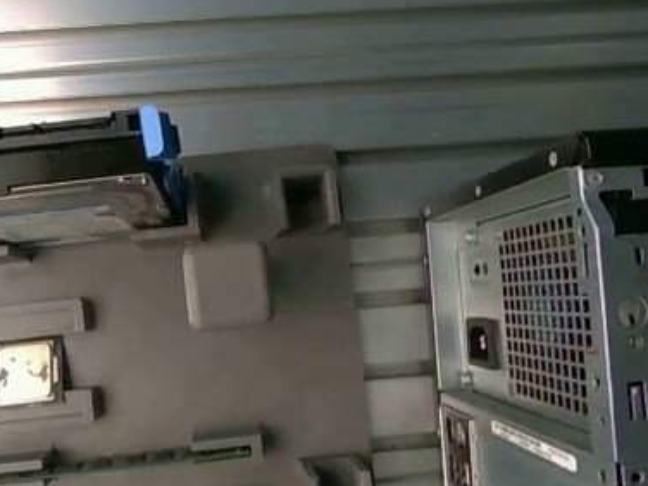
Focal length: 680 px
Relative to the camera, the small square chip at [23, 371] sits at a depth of 335 millimeters.
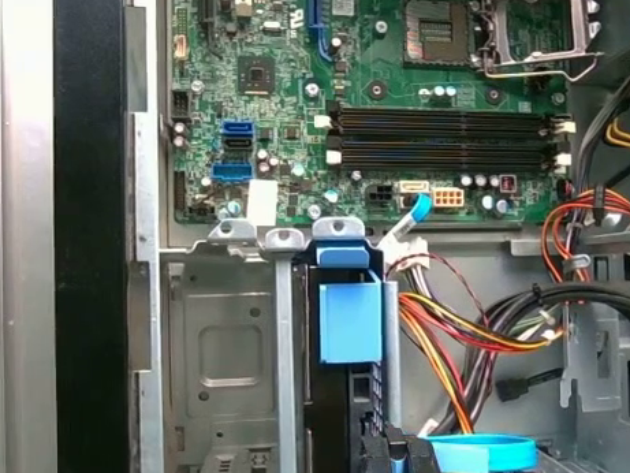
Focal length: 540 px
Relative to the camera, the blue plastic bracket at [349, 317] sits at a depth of 176 millimeters.
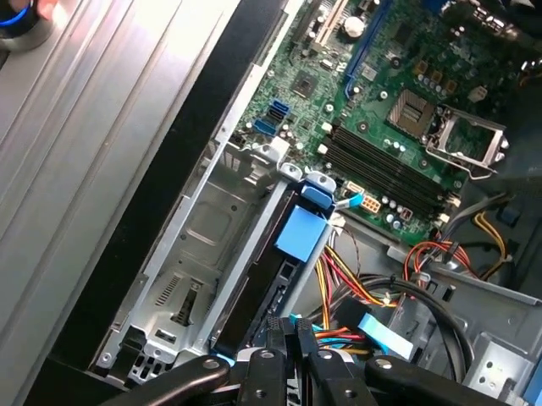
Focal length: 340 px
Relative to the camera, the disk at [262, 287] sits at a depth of 188 millimeters.
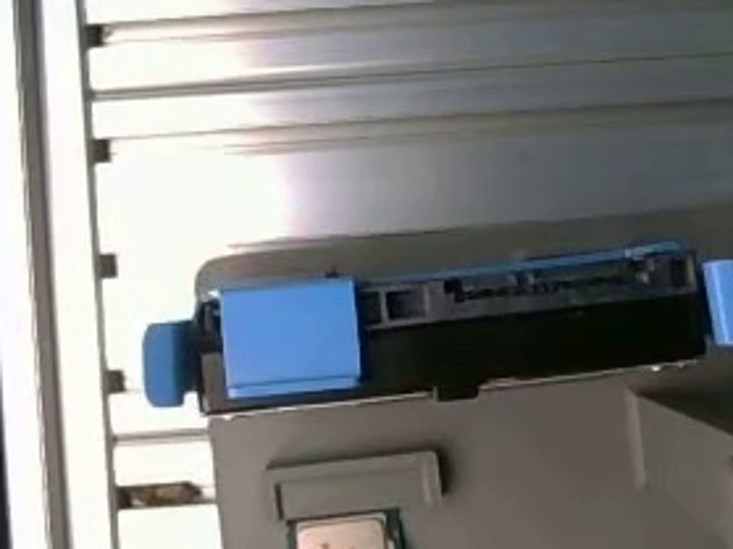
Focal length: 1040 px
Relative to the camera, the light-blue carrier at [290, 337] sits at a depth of 199 millimeters.
